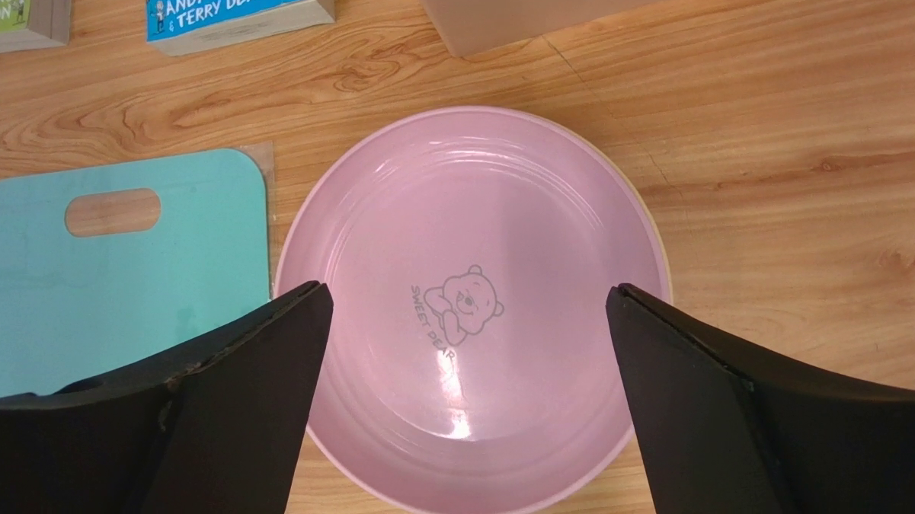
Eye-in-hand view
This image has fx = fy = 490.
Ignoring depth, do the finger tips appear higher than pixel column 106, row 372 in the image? yes
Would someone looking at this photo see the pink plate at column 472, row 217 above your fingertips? yes
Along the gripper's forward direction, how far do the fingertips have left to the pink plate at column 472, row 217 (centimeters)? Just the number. 10.8
